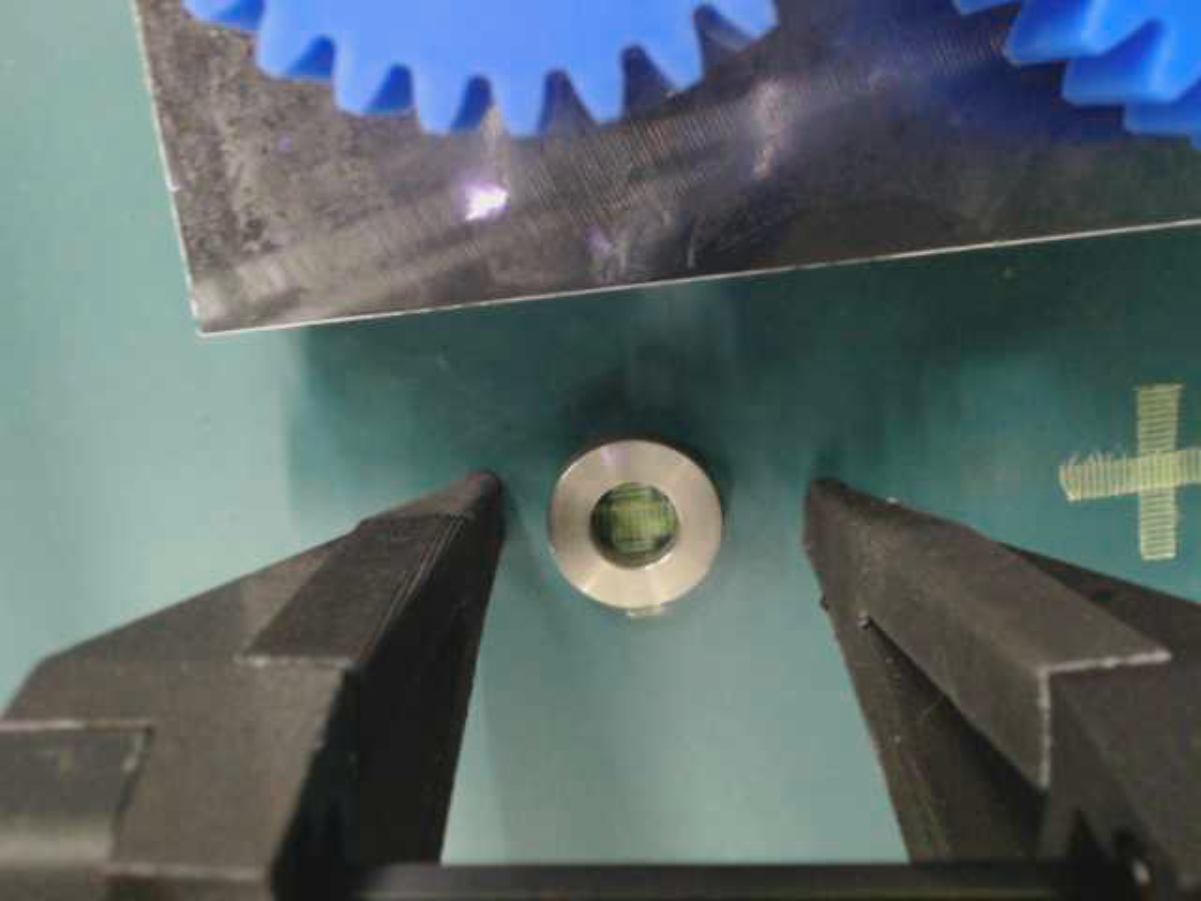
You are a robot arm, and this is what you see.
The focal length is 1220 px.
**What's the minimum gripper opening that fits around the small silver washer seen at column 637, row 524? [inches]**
0.9 in

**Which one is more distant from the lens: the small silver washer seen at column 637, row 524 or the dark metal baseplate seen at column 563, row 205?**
the small silver washer

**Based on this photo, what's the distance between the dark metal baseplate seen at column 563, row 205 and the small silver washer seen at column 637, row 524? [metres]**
0.051 m

